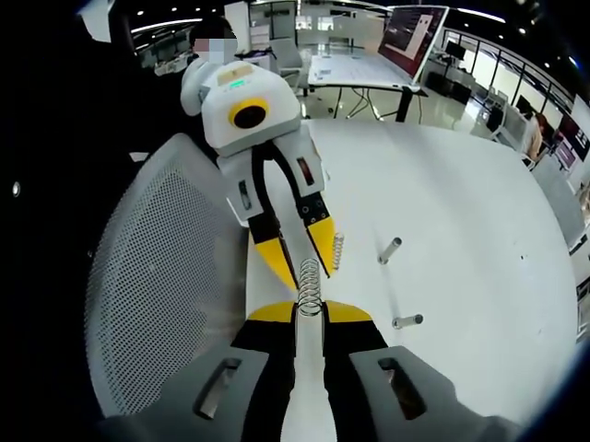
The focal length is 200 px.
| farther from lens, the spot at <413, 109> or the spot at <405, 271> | spot at <413, 109> |
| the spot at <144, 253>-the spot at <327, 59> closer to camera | spot at <144, 253> |
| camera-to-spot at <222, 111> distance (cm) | 10.2 |
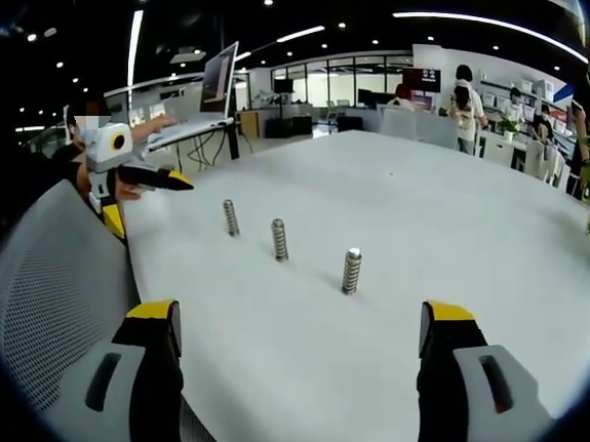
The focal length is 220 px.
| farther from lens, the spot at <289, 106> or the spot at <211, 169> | spot at <289, 106> |
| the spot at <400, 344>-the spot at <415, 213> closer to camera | spot at <400, 344> |
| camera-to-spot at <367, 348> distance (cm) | 16.5 |
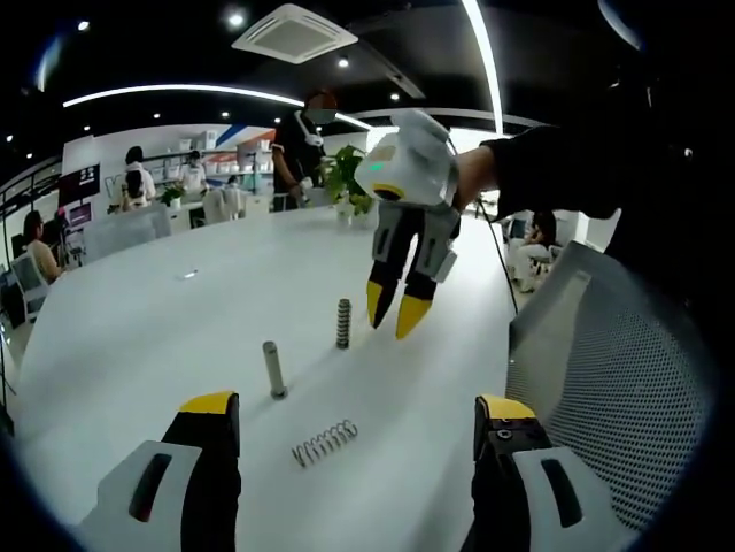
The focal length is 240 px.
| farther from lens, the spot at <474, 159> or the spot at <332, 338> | spot at <332, 338> |
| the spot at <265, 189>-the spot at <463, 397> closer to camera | spot at <463, 397> |
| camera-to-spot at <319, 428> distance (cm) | 17.1 |
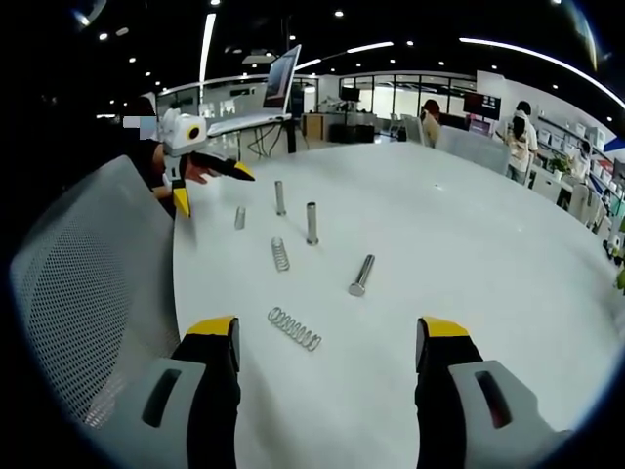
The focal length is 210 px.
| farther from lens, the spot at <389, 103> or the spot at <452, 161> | spot at <389, 103> |
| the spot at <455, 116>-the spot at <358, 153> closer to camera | spot at <358, 153> |
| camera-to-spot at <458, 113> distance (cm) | 348.9 |
